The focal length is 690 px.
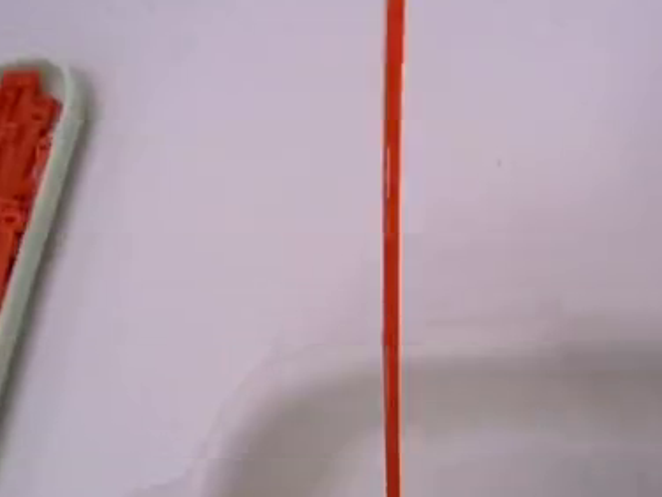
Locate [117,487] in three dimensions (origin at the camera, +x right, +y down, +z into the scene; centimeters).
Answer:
(-7.3, 8.2, 23.9)

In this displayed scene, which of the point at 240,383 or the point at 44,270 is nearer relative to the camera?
the point at 240,383

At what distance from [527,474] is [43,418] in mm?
182

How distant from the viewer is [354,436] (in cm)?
19.5

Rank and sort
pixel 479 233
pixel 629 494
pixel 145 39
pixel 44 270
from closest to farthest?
pixel 629 494 < pixel 479 233 < pixel 44 270 < pixel 145 39

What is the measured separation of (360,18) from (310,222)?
0.293 ft

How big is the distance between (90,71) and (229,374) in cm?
17.8

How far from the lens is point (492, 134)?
0.23 meters

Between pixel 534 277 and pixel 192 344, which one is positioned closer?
pixel 534 277

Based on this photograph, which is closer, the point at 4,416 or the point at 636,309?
the point at 636,309

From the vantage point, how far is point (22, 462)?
0.857 feet

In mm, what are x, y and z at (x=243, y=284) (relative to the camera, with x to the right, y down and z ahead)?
(-31, 13, 251)

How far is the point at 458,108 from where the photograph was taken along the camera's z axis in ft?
0.79

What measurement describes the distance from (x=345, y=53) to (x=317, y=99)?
2.2 cm

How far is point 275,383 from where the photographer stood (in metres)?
0.18

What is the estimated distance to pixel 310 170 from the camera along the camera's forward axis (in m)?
0.26

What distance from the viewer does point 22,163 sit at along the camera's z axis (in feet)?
1.05

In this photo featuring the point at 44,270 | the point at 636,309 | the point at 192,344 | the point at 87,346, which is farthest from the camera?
the point at 44,270

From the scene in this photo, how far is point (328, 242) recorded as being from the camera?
0.795 ft

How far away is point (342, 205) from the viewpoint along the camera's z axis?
246mm

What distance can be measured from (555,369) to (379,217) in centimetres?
8.9

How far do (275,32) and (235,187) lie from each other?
0.07 metres

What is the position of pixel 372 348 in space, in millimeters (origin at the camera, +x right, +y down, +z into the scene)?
(11, 26, 180)
